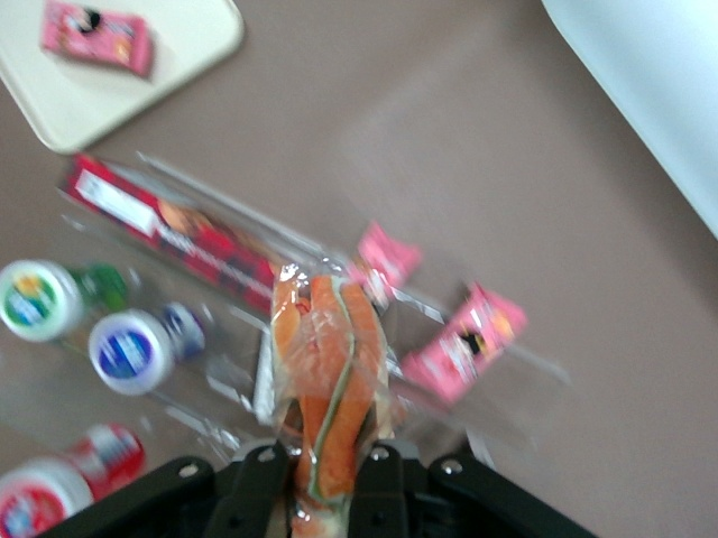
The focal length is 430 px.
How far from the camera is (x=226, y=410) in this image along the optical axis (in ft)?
1.583

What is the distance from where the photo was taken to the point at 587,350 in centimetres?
47.5

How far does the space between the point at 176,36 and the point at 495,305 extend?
452mm

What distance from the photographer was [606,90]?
1.506 ft

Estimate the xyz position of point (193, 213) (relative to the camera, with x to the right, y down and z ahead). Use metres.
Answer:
(-0.153, -0.050, 0.387)

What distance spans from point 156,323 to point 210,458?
234mm

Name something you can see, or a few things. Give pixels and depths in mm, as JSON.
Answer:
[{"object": "tray", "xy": [67, 107], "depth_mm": 486}, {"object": "sandwich", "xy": [331, 376], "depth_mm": 139}]

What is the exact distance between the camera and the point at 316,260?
1.565 feet

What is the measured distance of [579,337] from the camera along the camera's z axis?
475 mm

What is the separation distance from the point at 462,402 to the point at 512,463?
89 millimetres

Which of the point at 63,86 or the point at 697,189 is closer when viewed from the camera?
the point at 697,189

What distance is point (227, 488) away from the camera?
9.8 centimetres

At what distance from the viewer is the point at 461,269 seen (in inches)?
18.82

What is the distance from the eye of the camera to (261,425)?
0.481m

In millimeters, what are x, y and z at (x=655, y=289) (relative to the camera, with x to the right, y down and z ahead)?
(320, 22, 470)

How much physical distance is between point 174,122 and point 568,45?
17.46 inches
